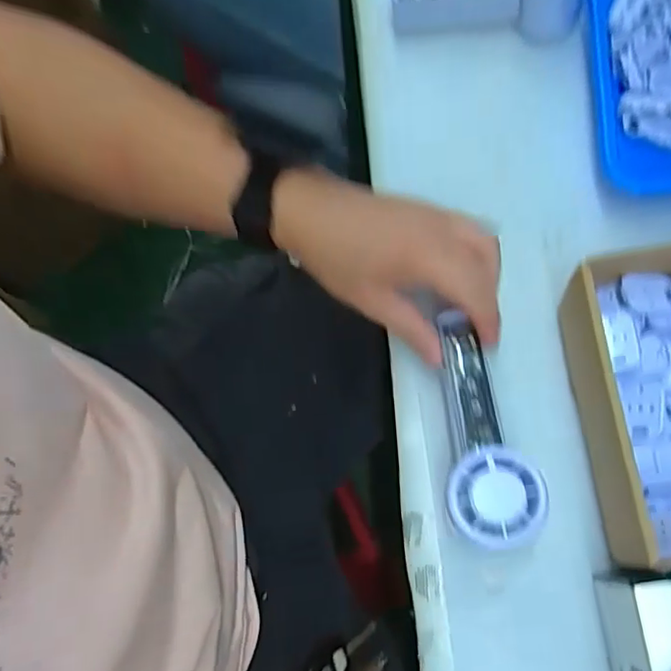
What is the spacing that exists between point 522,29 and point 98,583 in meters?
0.501

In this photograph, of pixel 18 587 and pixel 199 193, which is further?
pixel 199 193

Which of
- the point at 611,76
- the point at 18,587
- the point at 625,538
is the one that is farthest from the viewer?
the point at 611,76

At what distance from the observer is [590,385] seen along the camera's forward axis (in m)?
0.348

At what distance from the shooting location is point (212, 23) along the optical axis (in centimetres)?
95.0

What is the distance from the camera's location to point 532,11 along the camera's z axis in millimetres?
460

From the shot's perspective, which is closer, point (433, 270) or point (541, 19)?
point (433, 270)

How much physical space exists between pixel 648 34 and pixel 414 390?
0.357 meters

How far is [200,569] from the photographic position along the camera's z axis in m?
0.335

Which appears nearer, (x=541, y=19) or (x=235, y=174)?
(x=235, y=174)

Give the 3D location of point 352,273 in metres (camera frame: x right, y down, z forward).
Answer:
(0.015, -0.036, 0.360)

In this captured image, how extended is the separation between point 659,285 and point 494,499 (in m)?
0.186

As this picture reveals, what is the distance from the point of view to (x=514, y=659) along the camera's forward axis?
0.318 m

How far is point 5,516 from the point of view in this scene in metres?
0.246

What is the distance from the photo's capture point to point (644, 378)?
0.332 m

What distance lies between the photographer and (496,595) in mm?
334

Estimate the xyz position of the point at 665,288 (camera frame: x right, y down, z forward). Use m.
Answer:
(0.223, -0.030, 0.352)

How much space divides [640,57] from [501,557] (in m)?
0.403

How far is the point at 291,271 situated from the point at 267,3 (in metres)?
0.572

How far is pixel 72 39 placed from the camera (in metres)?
0.371

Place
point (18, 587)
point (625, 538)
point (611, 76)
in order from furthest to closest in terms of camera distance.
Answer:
1. point (611, 76)
2. point (625, 538)
3. point (18, 587)

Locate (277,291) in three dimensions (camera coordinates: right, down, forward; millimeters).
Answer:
(-44, -33, 510)

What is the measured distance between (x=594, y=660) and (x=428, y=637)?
0.105 m
